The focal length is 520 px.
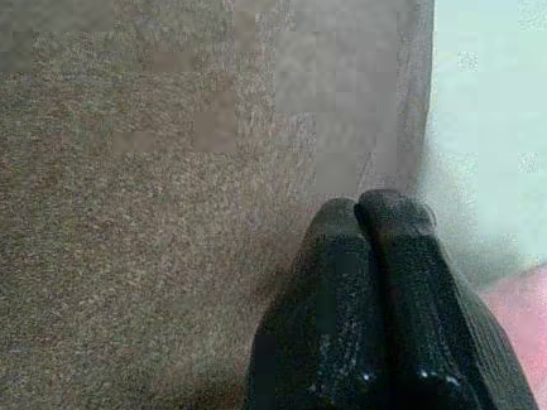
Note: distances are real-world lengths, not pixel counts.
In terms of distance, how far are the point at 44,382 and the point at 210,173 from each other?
2.11 inches

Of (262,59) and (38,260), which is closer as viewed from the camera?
(38,260)

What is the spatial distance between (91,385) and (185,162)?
0.050 meters

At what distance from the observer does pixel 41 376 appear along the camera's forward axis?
10.4 cm

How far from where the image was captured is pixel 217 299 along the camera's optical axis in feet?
0.391

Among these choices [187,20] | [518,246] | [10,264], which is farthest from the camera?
[518,246]

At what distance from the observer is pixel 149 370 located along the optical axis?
11.0 cm

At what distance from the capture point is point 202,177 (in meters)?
0.121

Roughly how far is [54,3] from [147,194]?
57 mm

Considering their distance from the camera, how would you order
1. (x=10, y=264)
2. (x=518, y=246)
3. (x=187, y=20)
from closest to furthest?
(x=10, y=264) < (x=187, y=20) < (x=518, y=246)

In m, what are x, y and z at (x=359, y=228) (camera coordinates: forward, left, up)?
(0.094, -0.016, -0.004)

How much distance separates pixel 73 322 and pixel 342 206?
61mm

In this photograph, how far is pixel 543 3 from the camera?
561mm

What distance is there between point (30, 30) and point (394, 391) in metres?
0.119

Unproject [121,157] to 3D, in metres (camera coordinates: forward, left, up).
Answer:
(0.116, 0.033, 0.011)

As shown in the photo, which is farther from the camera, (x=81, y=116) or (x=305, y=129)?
(x=305, y=129)

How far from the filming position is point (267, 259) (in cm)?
12.8

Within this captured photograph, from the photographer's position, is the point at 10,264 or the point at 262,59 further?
the point at 262,59

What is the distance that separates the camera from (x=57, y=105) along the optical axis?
0.121 meters

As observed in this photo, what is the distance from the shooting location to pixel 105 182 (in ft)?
0.375

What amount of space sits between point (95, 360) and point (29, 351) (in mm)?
12

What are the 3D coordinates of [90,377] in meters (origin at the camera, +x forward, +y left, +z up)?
(0.107, 0.036, -0.034)

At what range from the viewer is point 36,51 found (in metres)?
0.127
